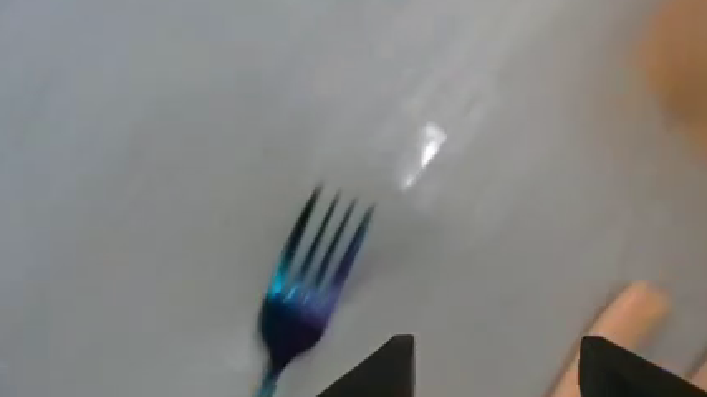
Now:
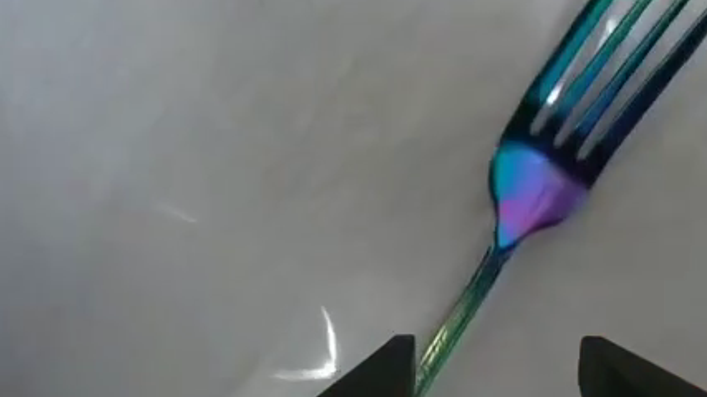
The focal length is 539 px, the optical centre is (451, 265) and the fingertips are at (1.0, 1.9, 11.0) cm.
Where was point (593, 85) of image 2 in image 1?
[309, 273]
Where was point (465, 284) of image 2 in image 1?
[255, 395]
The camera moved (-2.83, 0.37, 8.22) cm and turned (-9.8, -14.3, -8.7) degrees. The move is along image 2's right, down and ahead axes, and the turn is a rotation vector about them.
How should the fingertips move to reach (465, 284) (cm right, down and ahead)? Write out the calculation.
Same point in image 1: (255, 395)
Lens distortion: small
Corrected for the turn = (255, 395) rotated by (9.8, 14.3, 8.7) degrees = (391, 277)
Parallax in x = 391 - 465 = -74 px
Pixels from centre = 391 - 451 = -60 px
Depth = (focal length · move right - pixels from centre · move ahead) / parallax = (539 · (-2.83) - (-60) · 8.22) / (-74) = (-1525.37 - (-493.2)) / (-74) = -1032.17 / (-74) = 13.9 cm
Right of the camera = (x - centre x) · depth / focal length = (465 - 451) · 13.9 / 539 = 0.4 cm
Down from the camera = (y - centre y) · depth / focal length = (284 - 265) · 13.9 / 539 = 0.5 cm
From the fingertips = (right, down, depth) - fingertips = (0.4, 0.5, 13.9) - (1.0, 1.9, 11.0) = (-0.6, -1.4, 2.9) cm
Between the fingers? no
